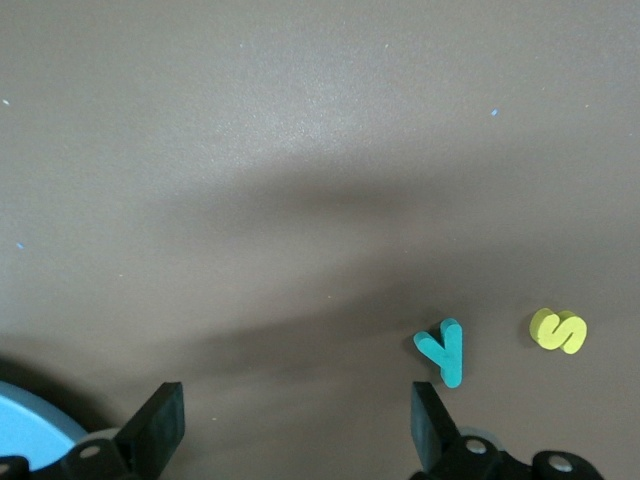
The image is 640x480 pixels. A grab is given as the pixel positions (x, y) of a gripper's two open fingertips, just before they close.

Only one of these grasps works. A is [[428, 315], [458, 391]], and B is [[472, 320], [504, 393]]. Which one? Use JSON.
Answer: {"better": "A", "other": "slips"}

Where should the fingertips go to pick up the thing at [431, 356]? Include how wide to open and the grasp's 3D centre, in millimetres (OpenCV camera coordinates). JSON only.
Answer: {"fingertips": [[368, 329], [508, 370]], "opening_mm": 76, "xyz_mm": [59, 53, 195]}

